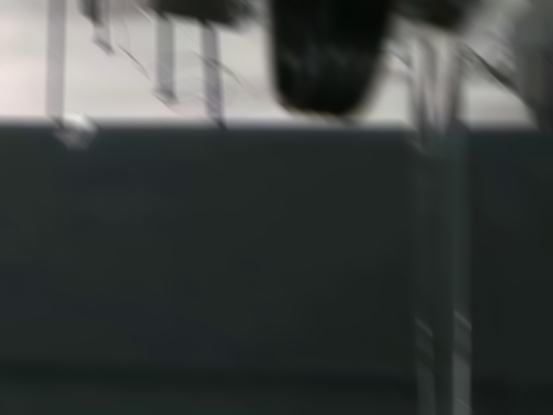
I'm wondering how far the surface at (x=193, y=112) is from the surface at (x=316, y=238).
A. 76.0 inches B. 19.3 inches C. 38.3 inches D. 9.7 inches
A.

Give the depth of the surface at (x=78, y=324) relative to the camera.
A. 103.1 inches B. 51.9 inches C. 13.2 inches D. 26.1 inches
D.

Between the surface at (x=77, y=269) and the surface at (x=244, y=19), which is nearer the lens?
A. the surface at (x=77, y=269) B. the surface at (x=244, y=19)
A.

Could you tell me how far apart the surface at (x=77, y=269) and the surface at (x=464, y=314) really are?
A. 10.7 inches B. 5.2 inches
A.

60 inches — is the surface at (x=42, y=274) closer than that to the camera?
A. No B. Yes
B.

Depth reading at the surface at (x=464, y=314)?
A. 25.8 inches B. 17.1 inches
A.

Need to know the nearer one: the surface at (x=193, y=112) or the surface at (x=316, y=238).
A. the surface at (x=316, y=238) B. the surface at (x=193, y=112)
A.

